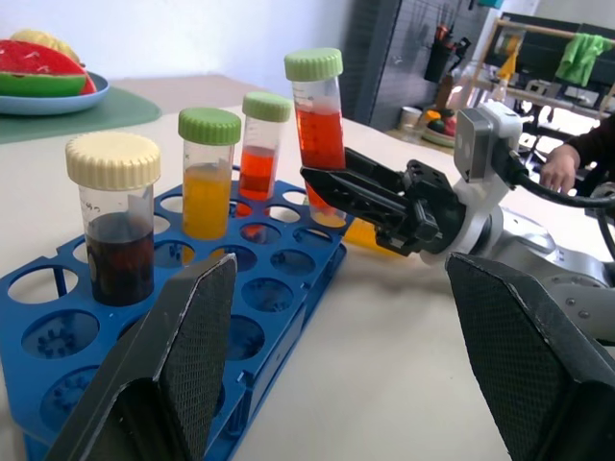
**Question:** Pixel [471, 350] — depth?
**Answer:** about 9.3 centimeters

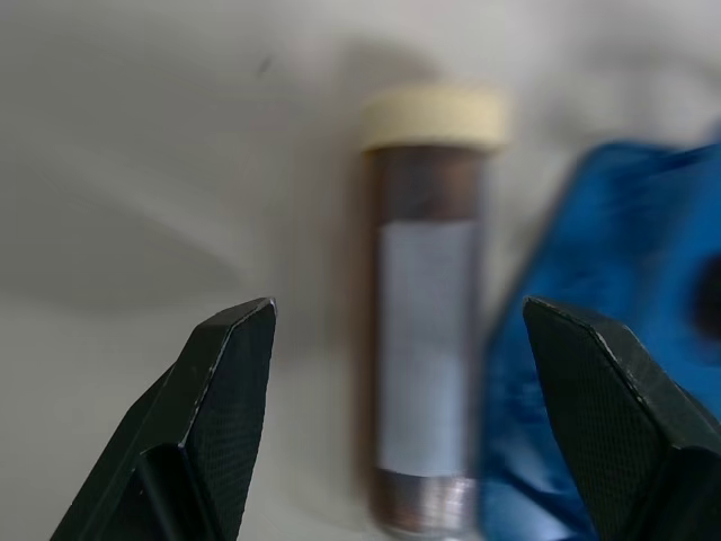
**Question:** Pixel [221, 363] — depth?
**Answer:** about 7.0 centimeters

